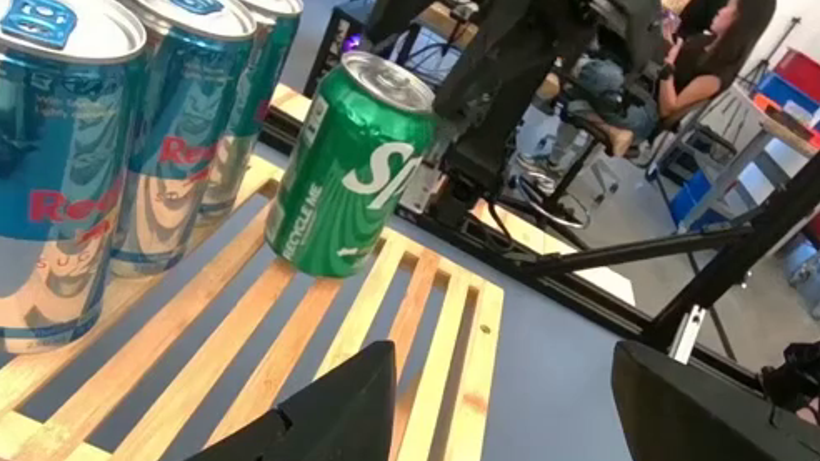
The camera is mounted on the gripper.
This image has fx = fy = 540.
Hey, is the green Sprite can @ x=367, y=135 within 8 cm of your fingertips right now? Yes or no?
no
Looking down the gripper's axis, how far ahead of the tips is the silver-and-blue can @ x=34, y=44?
~5.7 cm
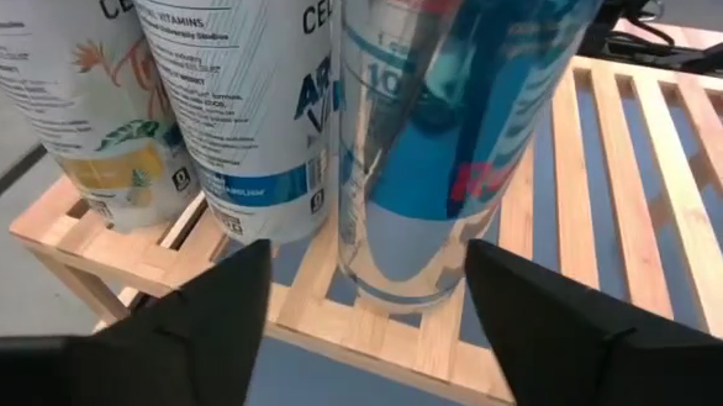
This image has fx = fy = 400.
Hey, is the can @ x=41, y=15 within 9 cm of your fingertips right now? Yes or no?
no
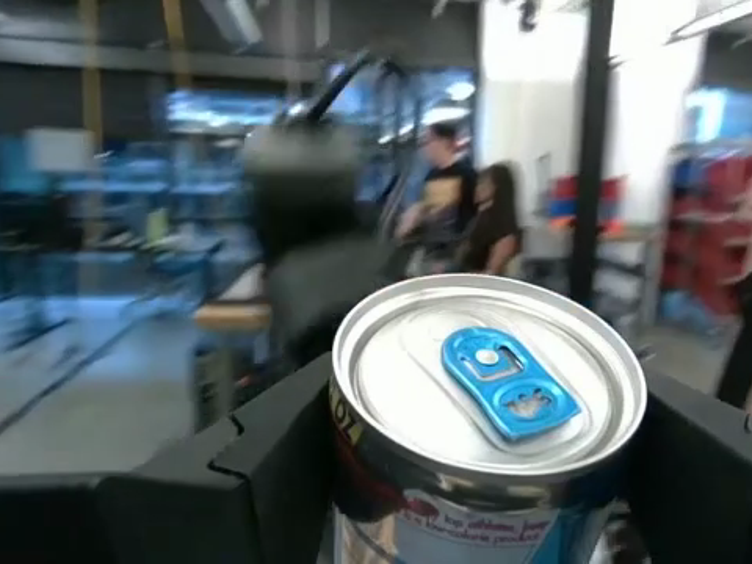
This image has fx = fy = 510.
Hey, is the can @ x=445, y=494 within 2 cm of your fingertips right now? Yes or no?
no
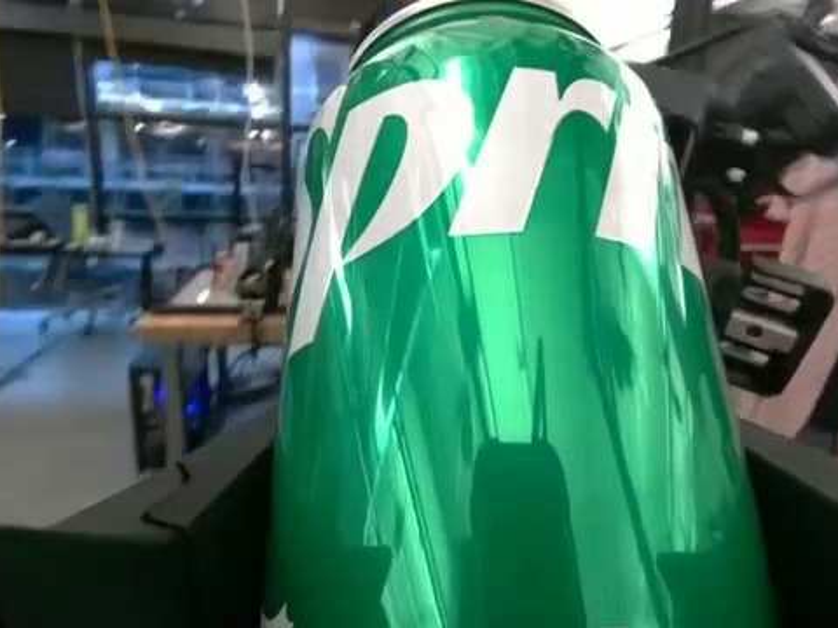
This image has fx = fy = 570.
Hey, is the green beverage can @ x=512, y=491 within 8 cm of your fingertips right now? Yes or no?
yes
